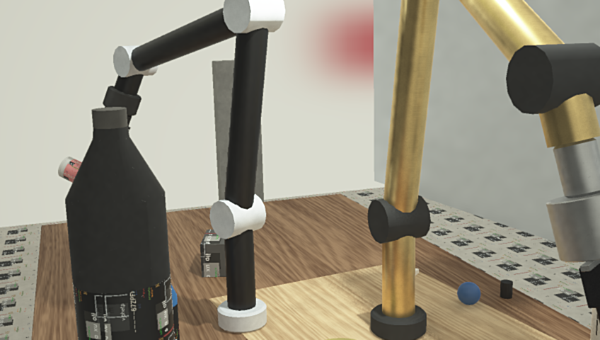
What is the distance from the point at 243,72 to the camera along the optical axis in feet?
3.558

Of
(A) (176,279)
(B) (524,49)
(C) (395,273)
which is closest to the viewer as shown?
(B) (524,49)

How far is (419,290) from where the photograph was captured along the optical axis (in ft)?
4.456

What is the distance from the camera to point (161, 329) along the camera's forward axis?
626 millimetres

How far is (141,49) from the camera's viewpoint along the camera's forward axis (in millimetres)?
1387

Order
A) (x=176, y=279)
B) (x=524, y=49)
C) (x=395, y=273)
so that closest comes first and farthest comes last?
(x=524, y=49) < (x=395, y=273) < (x=176, y=279)

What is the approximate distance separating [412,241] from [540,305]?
32.9cm

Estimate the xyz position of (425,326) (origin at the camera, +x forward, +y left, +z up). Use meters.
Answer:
(1.157, -0.212, -0.263)

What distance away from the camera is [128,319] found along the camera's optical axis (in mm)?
603

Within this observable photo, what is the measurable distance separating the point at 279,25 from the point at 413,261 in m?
0.443

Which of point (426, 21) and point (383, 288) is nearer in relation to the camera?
point (426, 21)

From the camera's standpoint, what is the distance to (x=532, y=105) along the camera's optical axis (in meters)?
0.715

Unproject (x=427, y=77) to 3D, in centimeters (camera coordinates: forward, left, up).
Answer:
(103.7, -19.2, 14.0)

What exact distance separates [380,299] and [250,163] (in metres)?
0.397

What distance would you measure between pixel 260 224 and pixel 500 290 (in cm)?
49.1

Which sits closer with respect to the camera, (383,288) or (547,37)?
(547,37)

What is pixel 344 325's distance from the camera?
120.6 cm

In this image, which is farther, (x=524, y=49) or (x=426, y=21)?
(x=426, y=21)

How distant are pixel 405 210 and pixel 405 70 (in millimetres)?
227

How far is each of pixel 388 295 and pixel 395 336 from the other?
0.217 ft

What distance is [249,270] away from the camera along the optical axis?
1.186 meters

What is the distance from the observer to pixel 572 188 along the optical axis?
71.4 cm

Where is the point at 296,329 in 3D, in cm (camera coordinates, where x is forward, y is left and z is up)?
(119.6, 0.6, -27.7)
